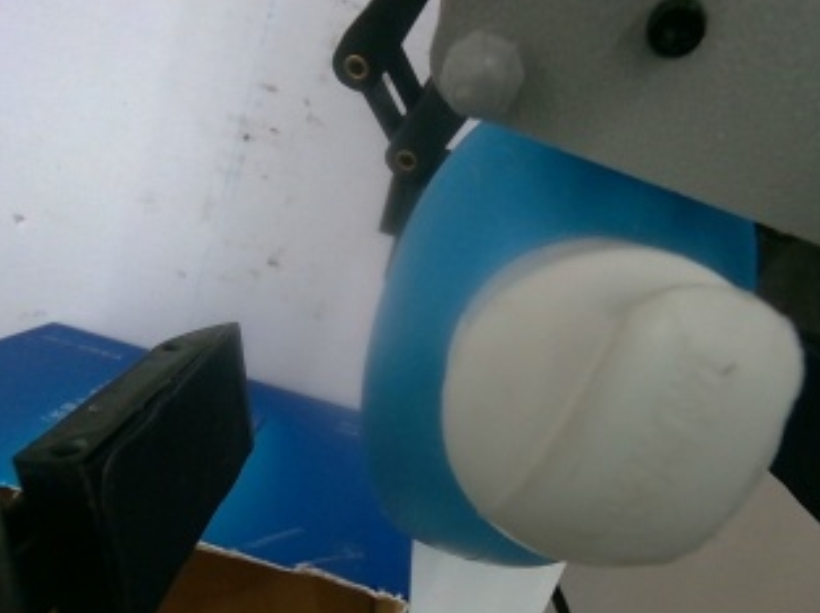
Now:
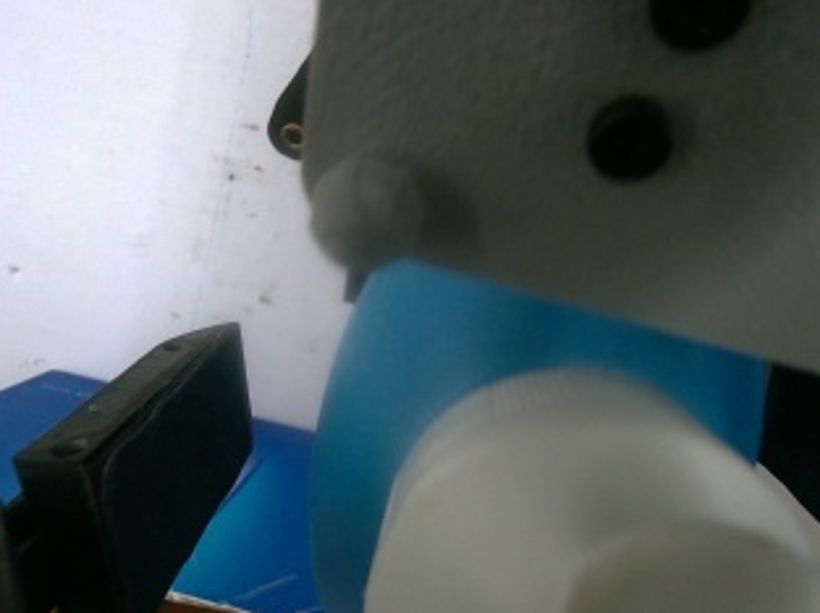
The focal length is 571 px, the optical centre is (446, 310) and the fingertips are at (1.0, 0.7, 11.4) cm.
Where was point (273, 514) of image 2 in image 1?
[280, 472]
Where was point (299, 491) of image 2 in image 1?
[305, 452]
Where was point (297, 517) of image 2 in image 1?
[303, 476]
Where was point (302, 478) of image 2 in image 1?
[307, 440]
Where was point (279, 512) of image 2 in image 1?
[285, 470]
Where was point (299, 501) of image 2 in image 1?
[305, 462]
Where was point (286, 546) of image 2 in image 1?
[292, 501]
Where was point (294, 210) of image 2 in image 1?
[310, 174]
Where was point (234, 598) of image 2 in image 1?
[243, 545]
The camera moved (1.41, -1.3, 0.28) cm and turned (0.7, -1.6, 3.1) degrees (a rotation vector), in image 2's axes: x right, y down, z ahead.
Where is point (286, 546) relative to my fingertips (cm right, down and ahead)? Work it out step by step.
Match in image 1: (292, 501)
Lens distortion: small
Corrected for the turn = (292, 501) rotated by (-0.7, 1.6, -3.1) degrees = (319, 515)
Parallax in x = 319 − 286 = 33 px
Pixels from centre = 319 − 446 = -127 px
Depth = (focal length × move right − pixels from centre × move ahead) / parallax = (571 × 1.41 − (-127) × 0.28) / 33 = (805.11 − (-35.56)) / 33 = 840.67 / 33 = 25.5 cm
Right of the camera = (x − centre x) × depth / focal length = (286 − 446) × 25.5 / 571 = -7.1 cm
Down from the camera = (y − centre y) × depth / focal length = (546 − 310) × 25.5 / 571 = 10.5 cm
From the fingertips = (right, down, depth) − fingertips = (-7.1, 10.5, 25.5) − (1.0, 0.7, 11.4) = (-8.1, 9.8, 14.1) cm
Between the fingers? no
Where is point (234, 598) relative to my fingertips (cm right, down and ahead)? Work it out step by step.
Match in image 1: (243, 545)
Lens distortion: small
Corrected for the turn = (243, 545) rotated by (-0.7, 1.6, -3.1) degrees = (273, 561)
Parallax in x = 273 − 234 = 39 px
Pixels from centre = 273 − 446 = -173 px
Depth = (focal length × move right − pixels from centre × move ahead) / parallax = (571 × 1.41 − (-173) × 0.28) / 39 = (805.11 − (-48.44)) / 39 = 853.55 / 39 = 21.9 cm
Right of the camera ≈ -8.2 cm
Down from the camera ≈ 11.2 cm
From the fingertips = (right, down, depth) − fingertips = (-8.2, 11.2, 21.9) − (1.0, 0.7, 11.4) = (-9.2, 10.5, 10.5) cm
Between the fingers? no
